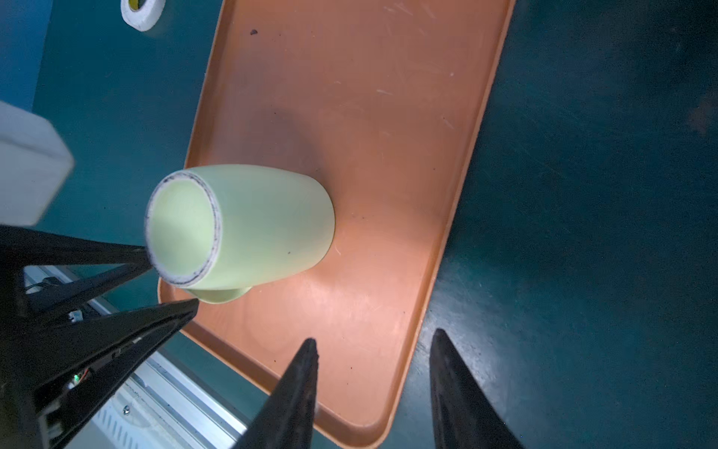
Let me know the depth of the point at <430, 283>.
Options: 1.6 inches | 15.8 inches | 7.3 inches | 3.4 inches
7.3 inches

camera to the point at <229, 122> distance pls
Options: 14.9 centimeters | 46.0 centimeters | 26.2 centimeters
26.2 centimeters

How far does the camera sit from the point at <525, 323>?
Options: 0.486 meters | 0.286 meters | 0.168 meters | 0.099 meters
0.168 meters

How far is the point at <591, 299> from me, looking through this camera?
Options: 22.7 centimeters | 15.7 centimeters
15.7 centimeters

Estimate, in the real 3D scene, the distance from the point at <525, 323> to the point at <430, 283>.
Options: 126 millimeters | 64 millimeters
64 millimeters

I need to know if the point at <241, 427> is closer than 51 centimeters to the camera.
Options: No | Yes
Yes

